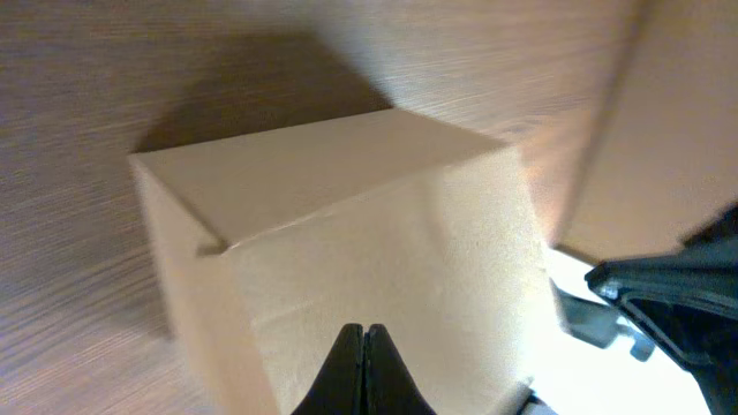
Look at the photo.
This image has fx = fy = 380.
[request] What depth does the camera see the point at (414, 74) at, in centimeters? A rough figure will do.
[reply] About 30 centimeters.
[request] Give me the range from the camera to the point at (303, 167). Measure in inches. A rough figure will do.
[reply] About 7 inches.
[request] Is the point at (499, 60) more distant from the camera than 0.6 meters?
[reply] Nope.
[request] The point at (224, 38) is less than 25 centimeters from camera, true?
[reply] Yep.
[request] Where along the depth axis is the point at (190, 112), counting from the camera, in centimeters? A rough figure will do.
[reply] About 19 centimeters.
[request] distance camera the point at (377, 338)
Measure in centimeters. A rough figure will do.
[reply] About 8 centimeters.
